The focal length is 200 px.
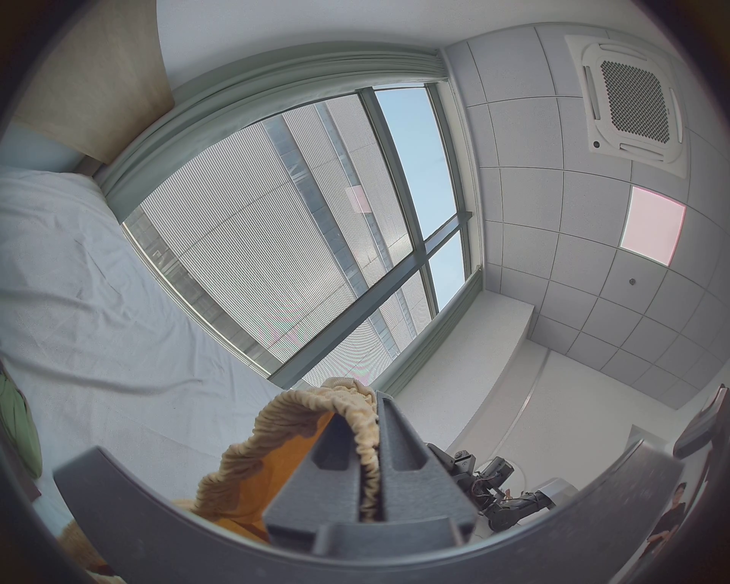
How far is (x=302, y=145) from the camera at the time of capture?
38.25 inches

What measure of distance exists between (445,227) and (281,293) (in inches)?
70.55

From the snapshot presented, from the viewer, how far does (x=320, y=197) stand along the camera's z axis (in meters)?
1.16

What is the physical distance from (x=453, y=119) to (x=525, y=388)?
11.016ft

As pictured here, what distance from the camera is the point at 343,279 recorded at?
1.46 m

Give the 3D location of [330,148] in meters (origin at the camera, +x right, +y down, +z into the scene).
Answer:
(-0.216, -0.924, 1.085)

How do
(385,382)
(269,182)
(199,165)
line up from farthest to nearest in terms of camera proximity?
(385,382), (269,182), (199,165)

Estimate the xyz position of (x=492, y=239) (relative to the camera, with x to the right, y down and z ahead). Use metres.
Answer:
(1.555, -0.645, 2.103)

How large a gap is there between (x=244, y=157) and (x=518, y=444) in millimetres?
3634

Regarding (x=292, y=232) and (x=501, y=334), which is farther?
(x=501, y=334)

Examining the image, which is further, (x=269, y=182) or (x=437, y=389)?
(x=437, y=389)

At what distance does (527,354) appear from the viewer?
236.0 centimetres

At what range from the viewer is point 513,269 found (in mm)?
2118

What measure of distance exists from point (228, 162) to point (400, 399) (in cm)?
245.2

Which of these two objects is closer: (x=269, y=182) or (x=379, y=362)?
(x=269, y=182)

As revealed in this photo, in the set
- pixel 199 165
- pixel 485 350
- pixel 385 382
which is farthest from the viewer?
pixel 485 350

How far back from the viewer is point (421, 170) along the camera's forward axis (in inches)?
64.36

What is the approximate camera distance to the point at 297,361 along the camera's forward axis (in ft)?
4.43

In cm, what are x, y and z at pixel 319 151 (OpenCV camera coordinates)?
(-28.2, -87.0, 104.7)

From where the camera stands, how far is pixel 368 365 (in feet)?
5.94

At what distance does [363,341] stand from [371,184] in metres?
1.26

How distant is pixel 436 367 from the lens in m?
2.12

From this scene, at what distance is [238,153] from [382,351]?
1894 millimetres
